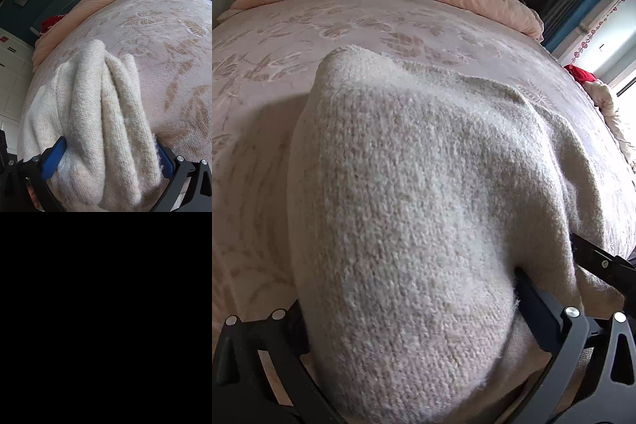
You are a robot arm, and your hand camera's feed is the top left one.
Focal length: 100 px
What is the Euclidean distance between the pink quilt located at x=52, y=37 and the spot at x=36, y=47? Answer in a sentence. The Euclidean distance from the pink quilt located at x=52, y=37 to the spot at x=36, y=47 measures 344mm.
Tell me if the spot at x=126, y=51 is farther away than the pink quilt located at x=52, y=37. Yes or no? no
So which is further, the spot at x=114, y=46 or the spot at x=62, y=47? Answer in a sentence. Out of the spot at x=114, y=46 and the spot at x=62, y=47, the one further from the camera is the spot at x=62, y=47.
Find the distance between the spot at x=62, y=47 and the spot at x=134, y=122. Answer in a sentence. The segment joining the spot at x=62, y=47 and the spot at x=134, y=122 has a length of 673mm.
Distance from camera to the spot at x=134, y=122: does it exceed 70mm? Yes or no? yes
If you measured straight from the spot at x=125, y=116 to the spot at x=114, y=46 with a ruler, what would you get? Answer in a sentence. The spot at x=114, y=46 lies at a distance from the spot at x=125, y=116 of about 174mm.
